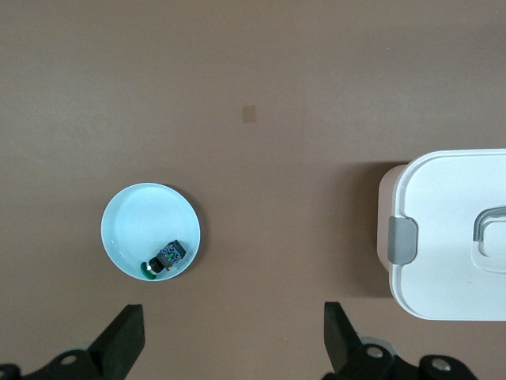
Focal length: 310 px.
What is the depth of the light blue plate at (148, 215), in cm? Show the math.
True size ≈ 18.5 cm
Edges: (101, 231), (199, 231)
Size in pixels = 199 - 101 = 98 px
Depth = focal length · true size / size in pixels = 310 · 18.5 / 98 = 58.5 cm
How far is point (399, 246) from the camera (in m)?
0.412
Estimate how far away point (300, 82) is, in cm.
53.5
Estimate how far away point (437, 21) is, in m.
0.514
